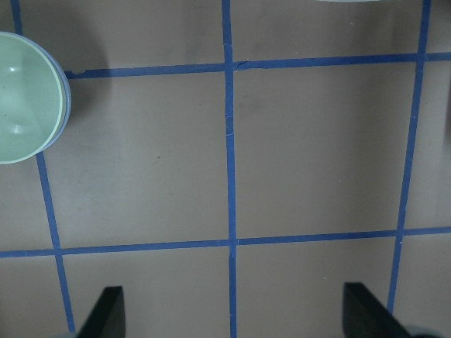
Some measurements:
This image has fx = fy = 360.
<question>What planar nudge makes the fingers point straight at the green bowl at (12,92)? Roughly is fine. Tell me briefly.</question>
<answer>Adjust 10 in left and 4 in up.</answer>
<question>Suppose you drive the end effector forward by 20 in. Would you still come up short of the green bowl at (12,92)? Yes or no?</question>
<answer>no</answer>
